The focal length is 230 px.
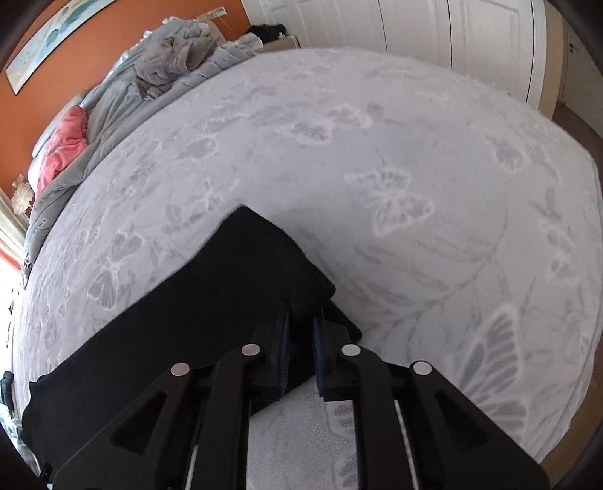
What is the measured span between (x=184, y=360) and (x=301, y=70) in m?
0.611

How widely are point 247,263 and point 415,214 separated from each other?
135 mm

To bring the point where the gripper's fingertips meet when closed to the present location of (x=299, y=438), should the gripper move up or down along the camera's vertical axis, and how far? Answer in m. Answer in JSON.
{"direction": "down", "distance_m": 0.081}

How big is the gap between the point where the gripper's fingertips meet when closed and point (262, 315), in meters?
0.033

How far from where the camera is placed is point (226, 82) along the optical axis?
0.612m

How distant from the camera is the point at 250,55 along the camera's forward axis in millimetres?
802

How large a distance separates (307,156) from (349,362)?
0.212 m

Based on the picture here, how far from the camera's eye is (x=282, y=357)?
78mm

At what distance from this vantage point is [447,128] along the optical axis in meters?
0.213

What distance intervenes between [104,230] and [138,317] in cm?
25.8

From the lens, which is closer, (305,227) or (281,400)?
(281,400)

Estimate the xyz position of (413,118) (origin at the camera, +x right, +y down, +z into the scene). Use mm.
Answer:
(144, -161, 237)

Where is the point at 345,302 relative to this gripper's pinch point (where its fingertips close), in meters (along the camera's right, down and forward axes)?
(0.029, 0.001, 0.017)

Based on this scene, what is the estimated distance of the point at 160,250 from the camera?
225 millimetres

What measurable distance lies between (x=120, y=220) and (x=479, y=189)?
482 millimetres

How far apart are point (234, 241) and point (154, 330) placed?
10.7cm

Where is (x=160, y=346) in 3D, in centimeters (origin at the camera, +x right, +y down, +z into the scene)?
(-11.4, 8.3, 15.2)

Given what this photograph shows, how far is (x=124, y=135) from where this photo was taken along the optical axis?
70.8 cm

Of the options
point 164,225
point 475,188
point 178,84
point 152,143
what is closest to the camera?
point 475,188

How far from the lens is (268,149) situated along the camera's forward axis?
26.5cm

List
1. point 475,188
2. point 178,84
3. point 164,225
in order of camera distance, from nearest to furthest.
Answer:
point 475,188 < point 164,225 < point 178,84

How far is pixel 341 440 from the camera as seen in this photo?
98 mm

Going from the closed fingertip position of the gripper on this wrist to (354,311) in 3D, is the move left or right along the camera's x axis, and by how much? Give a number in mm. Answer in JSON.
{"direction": "right", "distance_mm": 34}

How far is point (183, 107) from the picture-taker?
23.24 inches

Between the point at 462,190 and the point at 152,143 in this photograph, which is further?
the point at 152,143

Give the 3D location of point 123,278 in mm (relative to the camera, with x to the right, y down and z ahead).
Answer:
(-215, 41, 220)

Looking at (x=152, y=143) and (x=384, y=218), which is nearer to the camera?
(x=384, y=218)
